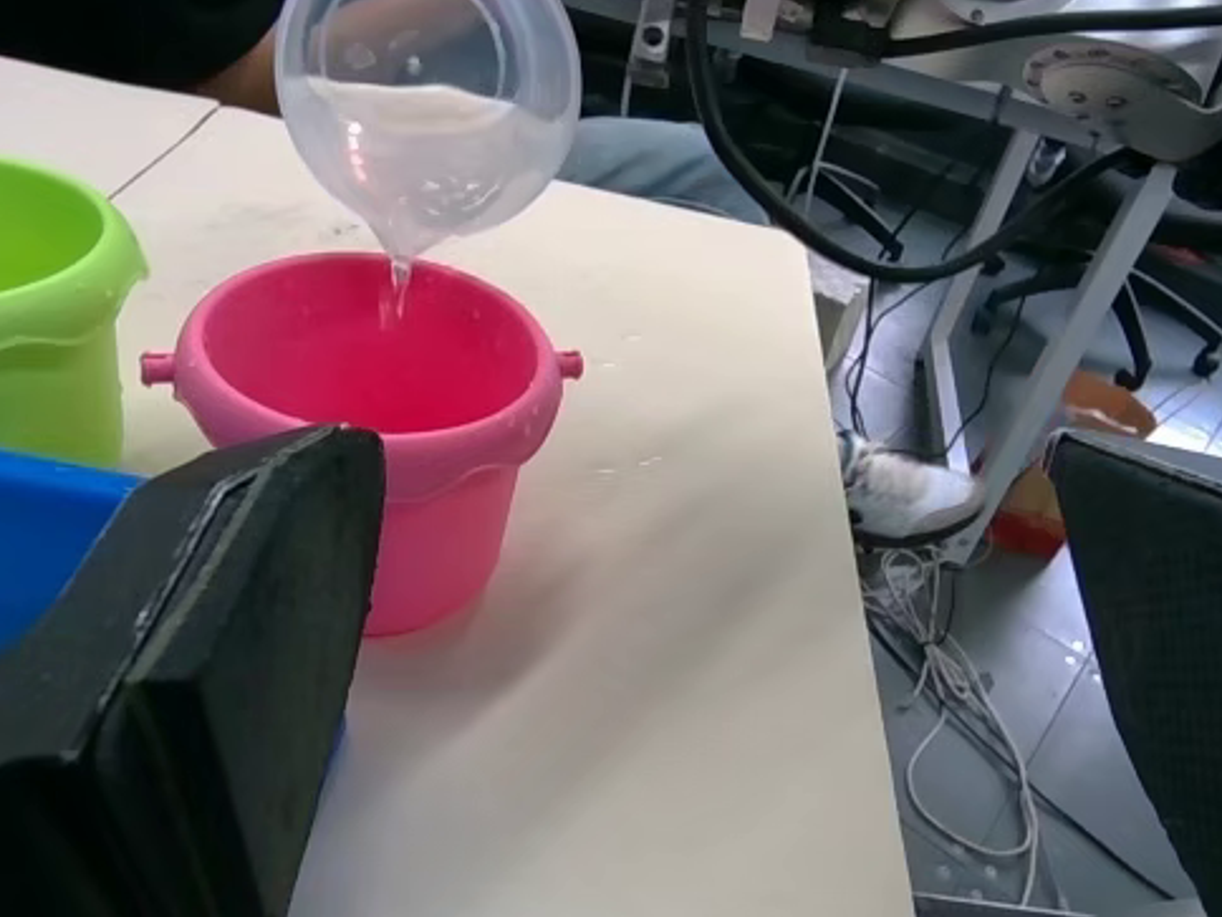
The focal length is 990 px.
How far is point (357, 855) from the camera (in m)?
0.265
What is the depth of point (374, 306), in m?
0.327
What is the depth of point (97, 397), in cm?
31.6
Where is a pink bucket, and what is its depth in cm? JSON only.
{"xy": [284, 349], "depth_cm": 31.6}
